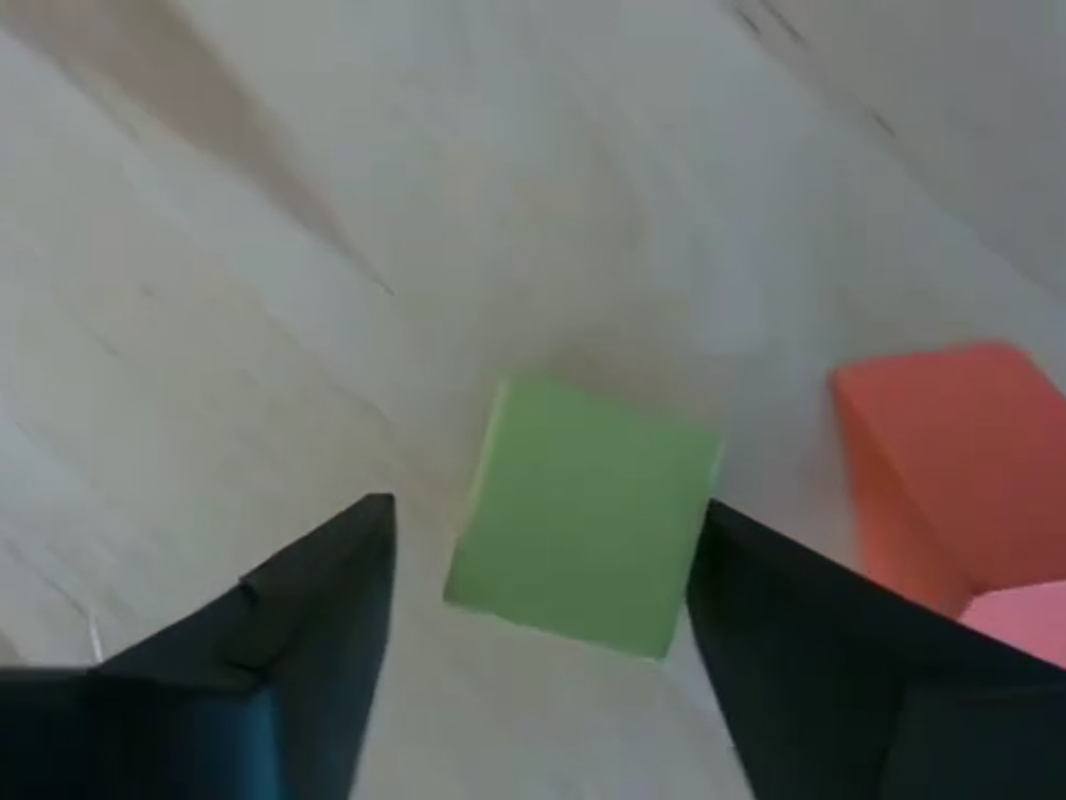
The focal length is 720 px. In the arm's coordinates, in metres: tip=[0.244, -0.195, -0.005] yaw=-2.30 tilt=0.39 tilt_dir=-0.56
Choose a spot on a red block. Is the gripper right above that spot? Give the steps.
Red block: at (1000, 481)
Spot straight below the gripper: (548, 531)
Error right in the picture ≈ 0.062 m
Error up in the picture ≈ 0.007 m
Picture right, in the arm's axes = (cos(yaw), sin(yaw)) = (cos(-2.30), sin(-2.30)) = (-0.666, -0.746)
Picture up, in the arm's axes = (-sin(yaw), cos(yaw)) = (0.746, -0.666)
Move = error right × picture right + error up × picture up = 0.062 × (-0.666, -0.746) + 0.007 × (0.746, -0.666) = (-0.036, -0.051) m
Goal = tip + move = (0.244, -0.195) + (-0.036, -0.051) = (0.208, -0.246) m
Length of the move = √((-0.036)² + (-0.051)²) = 0.062 m
Lined up (within 0.02 m)? 0.062 ≥ 0.02, so no
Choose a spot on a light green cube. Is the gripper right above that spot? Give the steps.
Light green cube: at (582, 516)
Spot straight below the gripper: (548, 531)
Error right in the picture ≈ 0.004 m
Error up in the picture ≈ 0.004 m
Picture right, in the arm's axes = (cos(yaw), sin(yaw)) = (cos(-2.30), sin(-2.30)) = (-0.666, -0.746)
Picture up, in the arm's axes = (-sin(yaw), cos(yaw)) = (0.746, -0.666)
Move = error right × picture right + error up × picture up = 0.004 × (-0.666, -0.746) + 0.004 × (0.746, -0.666) = (0.000, -0.006) m
Goal = tip + move = (0.244, -0.195) + (0.000, -0.006) = (0.244, -0.201) m
Length of the move = √(0.000² + (-0.006)²) = 0.006 m
Lined up (within 0.02 m)? 0.006 < 0.02, so yes
